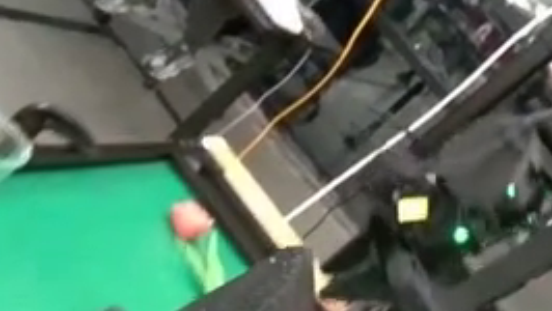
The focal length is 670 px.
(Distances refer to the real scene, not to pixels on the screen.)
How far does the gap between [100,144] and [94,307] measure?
0.217 metres

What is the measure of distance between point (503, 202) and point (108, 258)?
38.9 cm

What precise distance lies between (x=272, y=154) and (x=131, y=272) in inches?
127.81

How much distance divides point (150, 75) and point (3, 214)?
3040 mm

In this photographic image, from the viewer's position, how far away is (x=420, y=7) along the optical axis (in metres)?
3.632

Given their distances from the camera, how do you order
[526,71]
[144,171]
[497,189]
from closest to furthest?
[497,189] → [144,171] → [526,71]

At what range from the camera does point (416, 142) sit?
128.7cm

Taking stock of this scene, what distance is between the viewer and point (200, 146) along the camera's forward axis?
960mm

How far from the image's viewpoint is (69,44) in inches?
127.43

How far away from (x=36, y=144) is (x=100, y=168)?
0.287 feet

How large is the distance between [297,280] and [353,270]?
1.738 feet

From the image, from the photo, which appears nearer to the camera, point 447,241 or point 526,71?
point 447,241

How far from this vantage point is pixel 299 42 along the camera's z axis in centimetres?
262.0

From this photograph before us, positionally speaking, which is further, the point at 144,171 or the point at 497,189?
the point at 144,171

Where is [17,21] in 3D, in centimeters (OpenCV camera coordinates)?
(-103.9, -55.2, 303.4)

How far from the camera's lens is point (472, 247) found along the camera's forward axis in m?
0.542

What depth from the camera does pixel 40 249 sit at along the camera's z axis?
63.1cm

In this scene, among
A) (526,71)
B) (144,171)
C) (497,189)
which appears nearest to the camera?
(497,189)

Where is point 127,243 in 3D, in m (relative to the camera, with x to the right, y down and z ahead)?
(-0.146, 0.090, 0.726)

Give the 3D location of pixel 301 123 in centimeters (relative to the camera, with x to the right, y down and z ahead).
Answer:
(17.8, -19.9, 423.8)

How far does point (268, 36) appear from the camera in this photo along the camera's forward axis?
250.7 cm

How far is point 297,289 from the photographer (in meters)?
0.098

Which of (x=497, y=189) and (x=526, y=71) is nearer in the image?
(x=497, y=189)
